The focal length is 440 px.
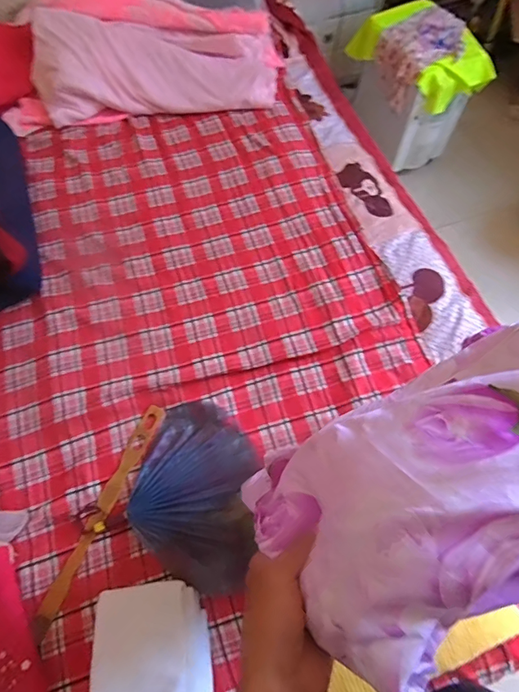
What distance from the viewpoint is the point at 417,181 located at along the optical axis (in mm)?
1940

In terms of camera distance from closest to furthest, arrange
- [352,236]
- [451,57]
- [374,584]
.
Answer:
[374,584] → [352,236] → [451,57]

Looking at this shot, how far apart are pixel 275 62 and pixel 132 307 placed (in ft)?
3.051

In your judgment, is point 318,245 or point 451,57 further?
point 451,57

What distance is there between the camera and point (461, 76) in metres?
1.474

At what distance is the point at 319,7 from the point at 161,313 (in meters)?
1.480

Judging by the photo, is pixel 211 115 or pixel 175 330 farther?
pixel 211 115

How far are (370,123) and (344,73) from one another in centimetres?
23.7

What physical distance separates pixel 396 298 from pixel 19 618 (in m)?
0.991

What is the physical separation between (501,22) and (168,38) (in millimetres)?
1485

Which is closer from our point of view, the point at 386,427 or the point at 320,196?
the point at 386,427

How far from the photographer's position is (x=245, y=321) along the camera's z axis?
40.47 inches

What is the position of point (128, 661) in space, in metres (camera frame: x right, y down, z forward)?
(-0.211, 0.507, 0.704)

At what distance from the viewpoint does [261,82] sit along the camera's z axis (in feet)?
4.110

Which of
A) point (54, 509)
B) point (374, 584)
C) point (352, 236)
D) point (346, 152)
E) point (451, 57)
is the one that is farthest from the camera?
point (451, 57)

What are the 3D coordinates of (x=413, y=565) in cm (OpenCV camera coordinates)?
(8.6, 12.3, 25.0)

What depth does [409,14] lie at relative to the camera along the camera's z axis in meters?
1.472

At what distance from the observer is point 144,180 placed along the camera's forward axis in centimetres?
119.2

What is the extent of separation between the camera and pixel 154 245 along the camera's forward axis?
1106 mm

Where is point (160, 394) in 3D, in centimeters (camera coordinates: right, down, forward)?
(-21.8, 10.7, 95.2)

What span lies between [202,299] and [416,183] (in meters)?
1.358

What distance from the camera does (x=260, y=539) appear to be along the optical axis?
36.0 cm

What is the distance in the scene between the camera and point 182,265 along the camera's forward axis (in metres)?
1.088
